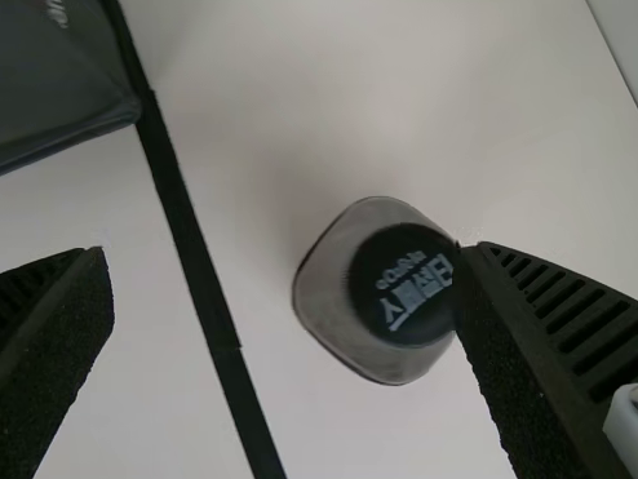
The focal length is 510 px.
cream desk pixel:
(421,71)
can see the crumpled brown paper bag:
N
